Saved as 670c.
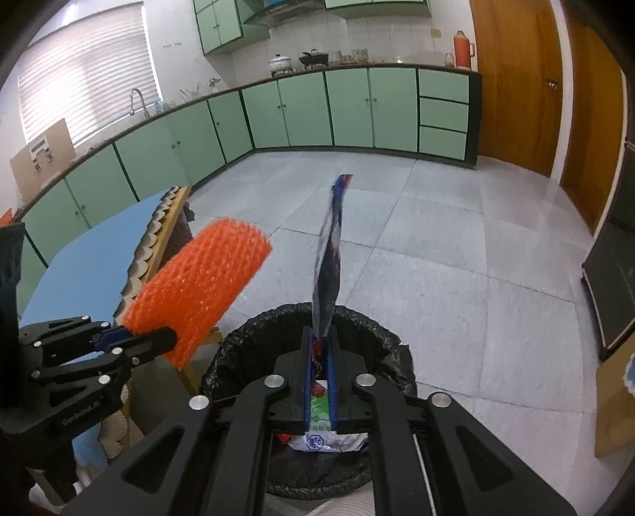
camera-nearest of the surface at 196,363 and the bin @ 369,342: The bin @ 369,342.
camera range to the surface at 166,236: 35.1 cm.
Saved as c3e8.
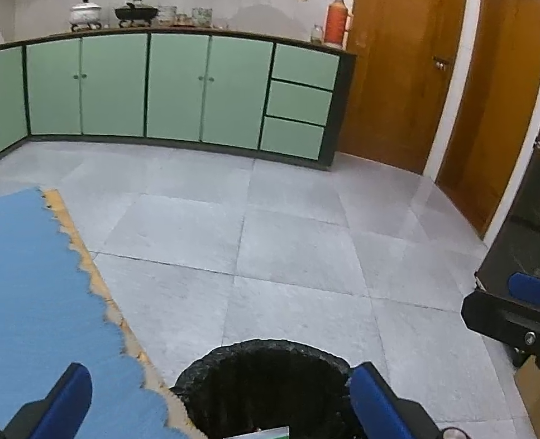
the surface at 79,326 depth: 23.1 cm.
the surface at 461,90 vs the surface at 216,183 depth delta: 50.8 cm.
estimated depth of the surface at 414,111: 248.1 cm.
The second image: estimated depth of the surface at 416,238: 166.3 cm.
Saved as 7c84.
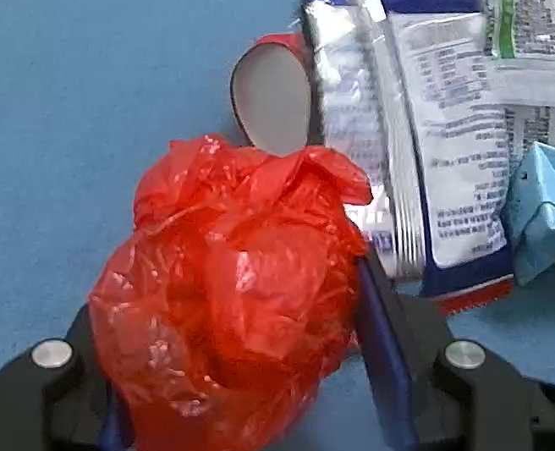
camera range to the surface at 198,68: 24.6 cm.
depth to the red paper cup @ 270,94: 17.9 cm.
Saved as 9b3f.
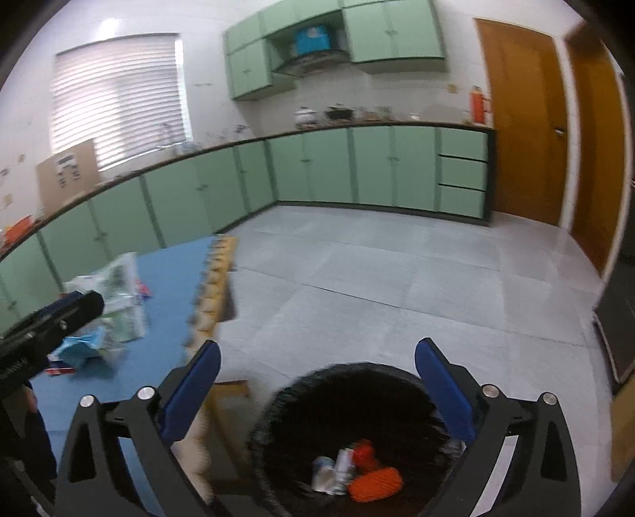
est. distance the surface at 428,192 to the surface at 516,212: 106.0 cm.
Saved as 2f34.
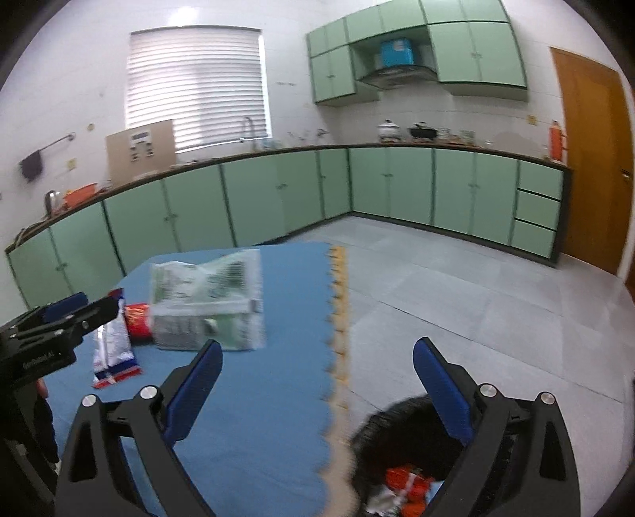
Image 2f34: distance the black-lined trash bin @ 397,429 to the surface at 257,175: 179.9 cm.
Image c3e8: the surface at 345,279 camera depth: 123.8 cm.
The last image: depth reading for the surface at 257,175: 171.8 cm.
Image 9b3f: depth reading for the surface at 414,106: 179.5 cm.
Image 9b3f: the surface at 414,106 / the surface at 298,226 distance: 160.9 cm.
